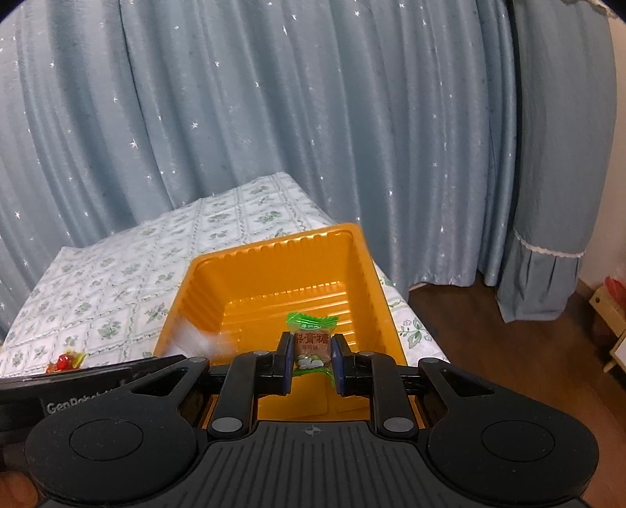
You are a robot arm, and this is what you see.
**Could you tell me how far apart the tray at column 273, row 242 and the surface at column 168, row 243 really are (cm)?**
34 centimeters

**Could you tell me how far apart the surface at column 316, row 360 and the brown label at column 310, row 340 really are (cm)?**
1 centimeter

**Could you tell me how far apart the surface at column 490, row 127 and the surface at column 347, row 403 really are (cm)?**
112 centimeters

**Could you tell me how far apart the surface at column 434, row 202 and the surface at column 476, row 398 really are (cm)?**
116 centimeters

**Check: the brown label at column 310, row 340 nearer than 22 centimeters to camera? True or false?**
true

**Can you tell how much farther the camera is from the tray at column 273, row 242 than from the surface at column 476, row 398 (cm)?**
29 centimeters

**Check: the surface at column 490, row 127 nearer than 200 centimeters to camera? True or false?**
true

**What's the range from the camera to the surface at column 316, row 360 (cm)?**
13 centimeters

